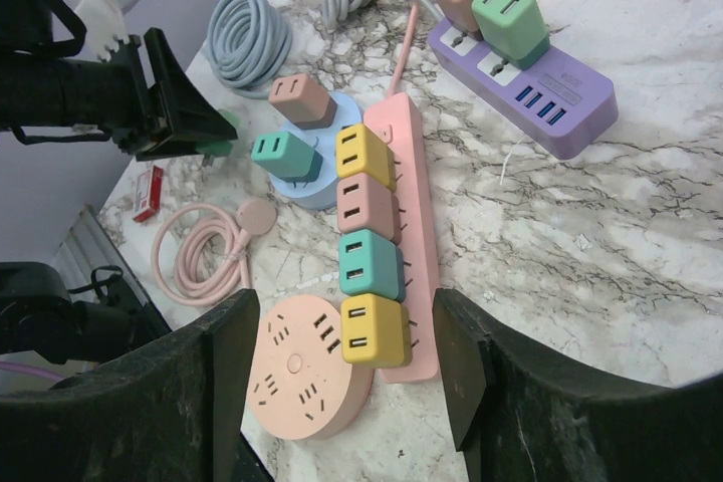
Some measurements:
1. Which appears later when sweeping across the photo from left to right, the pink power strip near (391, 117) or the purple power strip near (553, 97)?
the purple power strip
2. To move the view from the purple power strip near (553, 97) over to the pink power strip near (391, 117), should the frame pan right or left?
left
